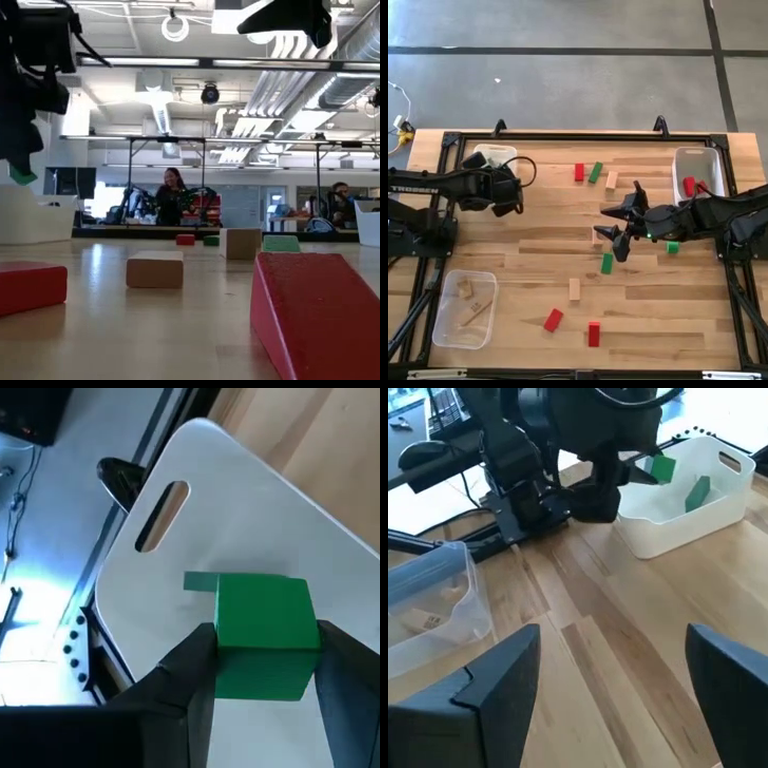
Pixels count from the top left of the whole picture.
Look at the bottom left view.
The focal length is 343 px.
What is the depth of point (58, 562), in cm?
219.9
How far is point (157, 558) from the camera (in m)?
0.240
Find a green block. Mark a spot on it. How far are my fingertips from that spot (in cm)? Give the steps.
Where the fingertips would meet: pixel (265, 640), depth ≈ 11.0 cm
Green block: pixel (261, 612), depth ≈ 9.8 cm
Forward = object depth - fingertip depth = 9.8 - 11.0 = -1.2 cm
Right of the fingertips ≈ -0.2 cm
Down from the fingertips ≈ -1.0 cm
Total distance = √(forward² + right² + down²) = √((-1.2)² + (-0.2)² + (-1.0)²) = 1.6 cm
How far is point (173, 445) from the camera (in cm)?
18.9
